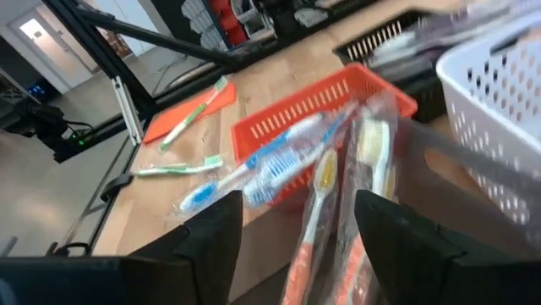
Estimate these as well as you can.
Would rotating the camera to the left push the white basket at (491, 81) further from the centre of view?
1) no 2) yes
2
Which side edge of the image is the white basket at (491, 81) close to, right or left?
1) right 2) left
1
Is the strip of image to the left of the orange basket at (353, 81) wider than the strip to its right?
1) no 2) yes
2
